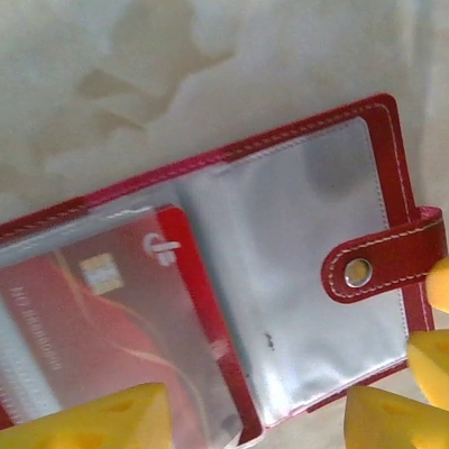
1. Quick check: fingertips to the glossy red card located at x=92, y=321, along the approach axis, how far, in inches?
1.4 in
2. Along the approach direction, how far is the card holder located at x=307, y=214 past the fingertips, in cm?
7.1 cm
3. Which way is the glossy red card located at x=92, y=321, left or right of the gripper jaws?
left
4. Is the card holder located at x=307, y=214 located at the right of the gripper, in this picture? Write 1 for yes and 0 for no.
1
